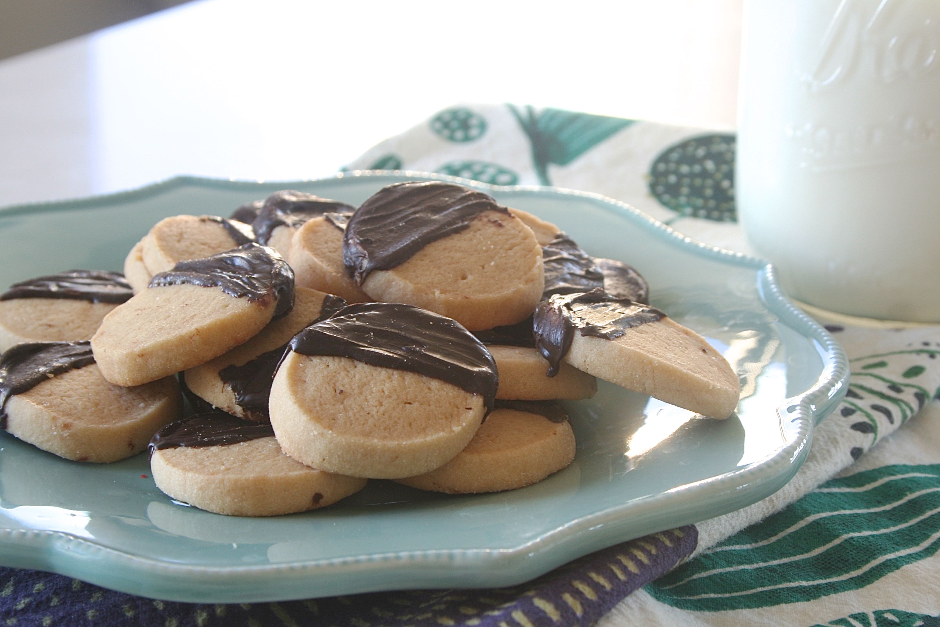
the chocolate-dipped shortbread cookie at (381, 391) distance from lens = 29.6 cm
the point at (79, 452) z distance from camera = 31.1 cm
distance from camera to the point at (630, 522) = 27.2 cm
sensor-to-point at (33, 458) distance = 30.9 cm
